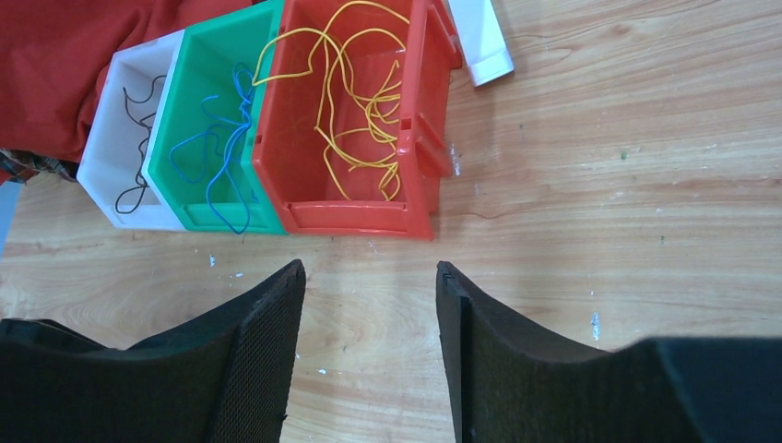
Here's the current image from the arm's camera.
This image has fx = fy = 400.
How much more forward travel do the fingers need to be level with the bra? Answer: Not visible
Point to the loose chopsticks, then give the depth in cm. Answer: Loose chopsticks not found
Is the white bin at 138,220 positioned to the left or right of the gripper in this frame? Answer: Left
